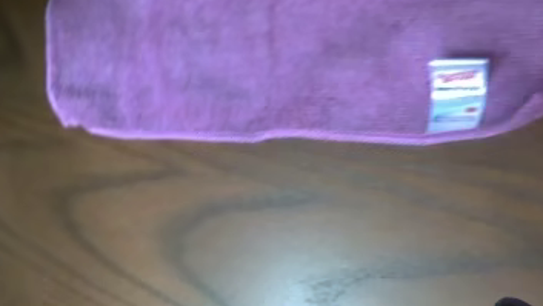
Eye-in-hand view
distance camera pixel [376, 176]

about 9.3 in

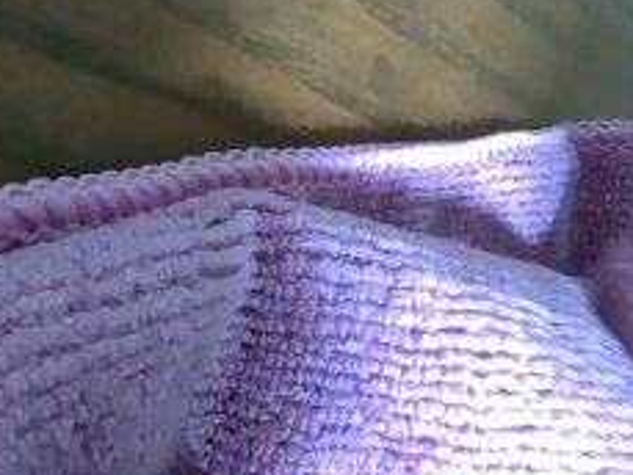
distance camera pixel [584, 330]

about 5.0 in

